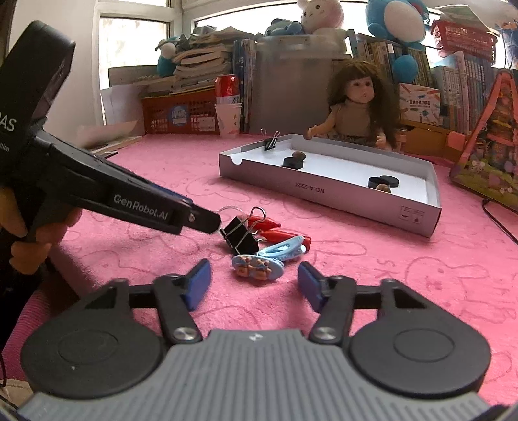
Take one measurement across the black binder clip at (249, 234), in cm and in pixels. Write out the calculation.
Actual size: about 2.9 cm
Endpoints: (240, 219), (259, 249)
Size in pixels = sqrt((259 - 240)^2 + (249 - 219)^2) = 36 px
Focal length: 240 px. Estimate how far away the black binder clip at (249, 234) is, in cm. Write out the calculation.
Distance from the camera = focal length * actual size / size in pixels = 240 * 2.9 / 36 = 19.3 cm
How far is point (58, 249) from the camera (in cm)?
19.8
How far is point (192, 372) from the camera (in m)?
0.042
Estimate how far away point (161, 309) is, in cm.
6.8
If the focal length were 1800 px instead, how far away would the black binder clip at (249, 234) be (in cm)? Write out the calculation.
Distance from the camera = focal length * actual size / size in pixels = 1800 * 2.9 / 36 = 145.0 cm
